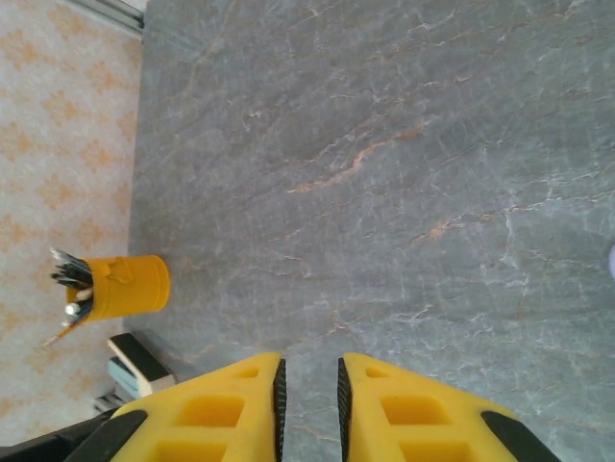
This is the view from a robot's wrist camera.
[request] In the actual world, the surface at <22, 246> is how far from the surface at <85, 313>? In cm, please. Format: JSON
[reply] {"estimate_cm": 21.4}
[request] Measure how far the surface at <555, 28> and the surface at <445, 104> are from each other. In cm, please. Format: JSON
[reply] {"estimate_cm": 9.9}
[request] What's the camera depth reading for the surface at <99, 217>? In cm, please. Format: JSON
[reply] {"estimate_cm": 69.8}
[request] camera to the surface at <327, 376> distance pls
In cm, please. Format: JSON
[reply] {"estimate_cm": 42.1}
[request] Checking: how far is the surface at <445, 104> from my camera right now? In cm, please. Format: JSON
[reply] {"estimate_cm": 35.2}
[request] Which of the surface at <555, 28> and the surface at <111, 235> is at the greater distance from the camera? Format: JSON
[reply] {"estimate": "surface at <111, 235>"}
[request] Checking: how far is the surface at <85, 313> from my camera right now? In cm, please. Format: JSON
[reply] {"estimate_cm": 49.7}
